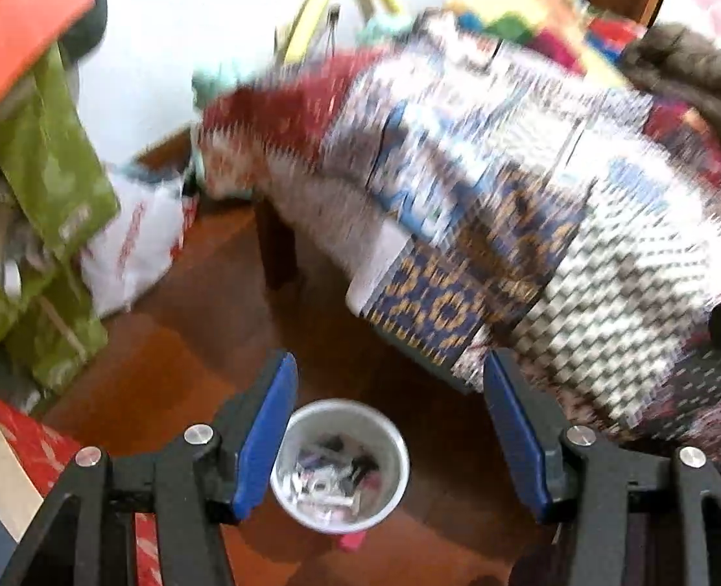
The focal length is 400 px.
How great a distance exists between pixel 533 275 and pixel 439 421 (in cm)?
42.4

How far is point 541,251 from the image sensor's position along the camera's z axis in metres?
0.391

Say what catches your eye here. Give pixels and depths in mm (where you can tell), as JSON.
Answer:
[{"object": "patchwork quilt", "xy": [520, 203], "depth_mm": 405}, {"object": "orange box", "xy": [15, 28]}, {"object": "pink scrap", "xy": [352, 541], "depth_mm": 592}, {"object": "white plastic bag", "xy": [138, 242], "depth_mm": 745}, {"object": "small white bin", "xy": [340, 413], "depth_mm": 560}]

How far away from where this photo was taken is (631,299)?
1.239 ft

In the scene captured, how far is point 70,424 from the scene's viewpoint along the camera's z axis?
62.9cm

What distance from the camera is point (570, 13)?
2.288 feet

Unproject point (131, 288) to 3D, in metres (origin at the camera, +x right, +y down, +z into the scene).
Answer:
(-0.503, 0.001, 0.770)

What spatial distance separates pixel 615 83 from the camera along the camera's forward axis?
64.8 centimetres

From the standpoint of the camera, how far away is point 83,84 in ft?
2.236

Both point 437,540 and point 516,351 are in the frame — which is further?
point 437,540

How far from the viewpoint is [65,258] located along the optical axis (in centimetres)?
45.7

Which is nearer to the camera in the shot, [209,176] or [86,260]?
[209,176]

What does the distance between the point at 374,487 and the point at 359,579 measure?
179 mm

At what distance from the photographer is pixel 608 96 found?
1.995 feet

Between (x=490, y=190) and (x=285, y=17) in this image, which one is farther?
(x=285, y=17)

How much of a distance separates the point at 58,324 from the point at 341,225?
572mm

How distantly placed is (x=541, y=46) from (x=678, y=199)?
18.70 inches

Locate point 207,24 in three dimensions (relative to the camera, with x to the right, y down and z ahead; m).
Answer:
(-0.438, -0.718, 0.850)
